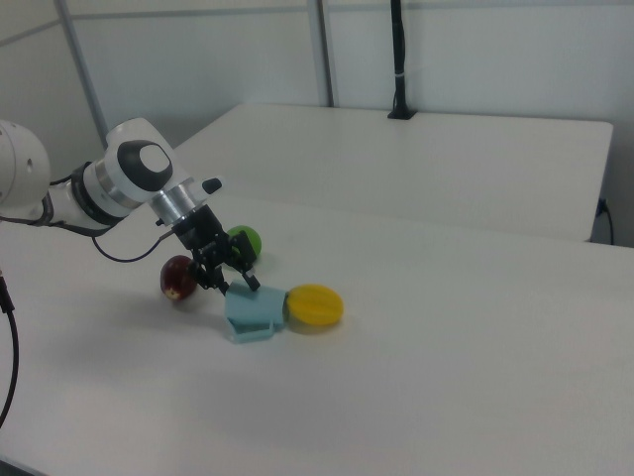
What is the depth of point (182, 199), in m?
1.004
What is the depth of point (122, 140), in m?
0.942
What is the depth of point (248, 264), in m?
1.035
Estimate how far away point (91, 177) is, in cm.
91.5
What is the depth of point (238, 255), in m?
1.060
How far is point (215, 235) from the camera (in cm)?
103.5
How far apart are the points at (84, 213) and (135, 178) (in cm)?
10.4
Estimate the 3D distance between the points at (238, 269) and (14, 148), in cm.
44.4
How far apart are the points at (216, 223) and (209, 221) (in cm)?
1.5
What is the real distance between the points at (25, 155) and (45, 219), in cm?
18.8
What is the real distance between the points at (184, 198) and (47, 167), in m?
0.292
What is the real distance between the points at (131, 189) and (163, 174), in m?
0.065
